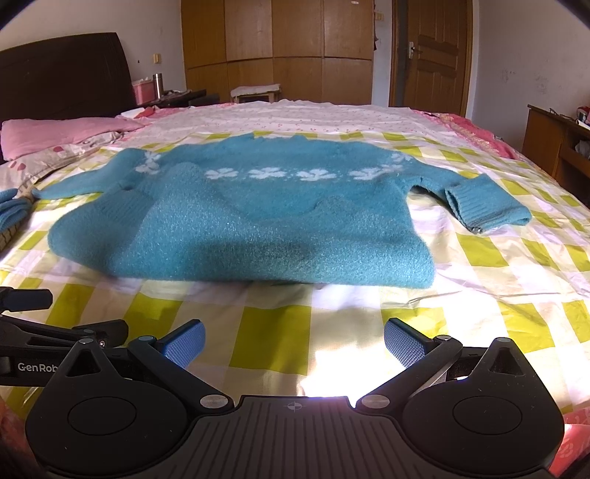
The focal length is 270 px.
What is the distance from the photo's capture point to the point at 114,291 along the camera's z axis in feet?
0.729

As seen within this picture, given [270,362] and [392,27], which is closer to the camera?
[270,362]

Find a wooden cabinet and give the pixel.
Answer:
[553, 147]

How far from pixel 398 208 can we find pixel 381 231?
0.084m

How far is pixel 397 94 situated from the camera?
2.385 m

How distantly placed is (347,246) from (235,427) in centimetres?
16.3

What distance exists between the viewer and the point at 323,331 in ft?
0.635

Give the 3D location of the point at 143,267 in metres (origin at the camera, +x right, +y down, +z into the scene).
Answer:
(-0.131, 0.010, 0.211)

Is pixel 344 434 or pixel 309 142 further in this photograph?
pixel 309 142

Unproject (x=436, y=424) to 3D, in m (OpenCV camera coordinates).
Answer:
(0.030, 0.036, 0.045)

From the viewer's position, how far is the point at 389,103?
2.458 meters

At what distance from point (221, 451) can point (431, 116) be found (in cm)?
142.3

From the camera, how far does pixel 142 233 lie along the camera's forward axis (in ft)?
0.684

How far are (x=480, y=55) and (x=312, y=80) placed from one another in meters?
1.960

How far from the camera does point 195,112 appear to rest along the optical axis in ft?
3.620

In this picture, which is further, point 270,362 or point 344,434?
point 270,362

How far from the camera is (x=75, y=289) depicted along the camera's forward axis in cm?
22.2

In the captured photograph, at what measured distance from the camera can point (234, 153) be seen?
472 mm
